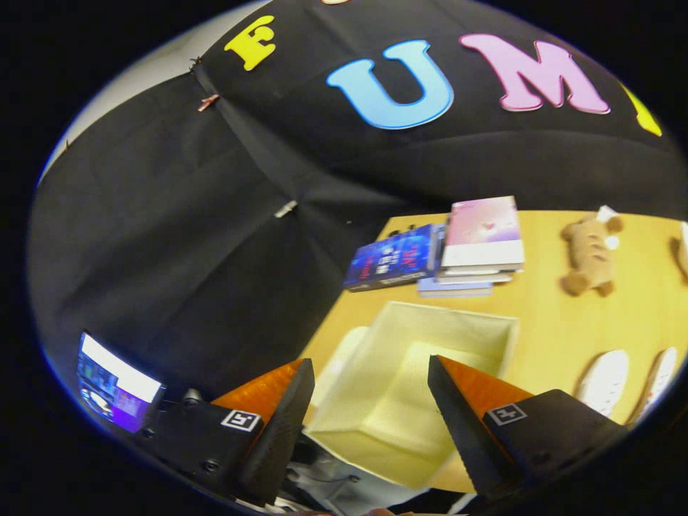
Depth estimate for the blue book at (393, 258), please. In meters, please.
Depth: 0.582 meters.

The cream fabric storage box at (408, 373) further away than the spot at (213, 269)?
no

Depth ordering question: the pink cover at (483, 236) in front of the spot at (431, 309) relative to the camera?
no

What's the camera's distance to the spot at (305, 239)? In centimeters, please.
Looks like 104.6 centimeters.

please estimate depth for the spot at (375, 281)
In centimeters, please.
57.6 centimeters.

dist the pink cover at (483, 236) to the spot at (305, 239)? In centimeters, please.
77.5 centimeters or so.

